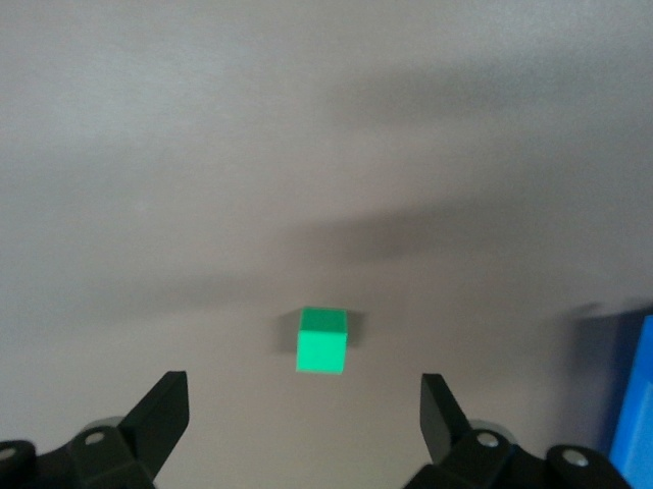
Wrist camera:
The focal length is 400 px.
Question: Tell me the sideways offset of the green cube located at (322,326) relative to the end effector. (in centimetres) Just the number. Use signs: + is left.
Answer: -0.5

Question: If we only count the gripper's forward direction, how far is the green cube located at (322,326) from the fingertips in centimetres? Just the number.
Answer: 11.3

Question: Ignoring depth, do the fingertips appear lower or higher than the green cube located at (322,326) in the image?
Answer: lower

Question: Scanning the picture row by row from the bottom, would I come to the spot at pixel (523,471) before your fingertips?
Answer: yes

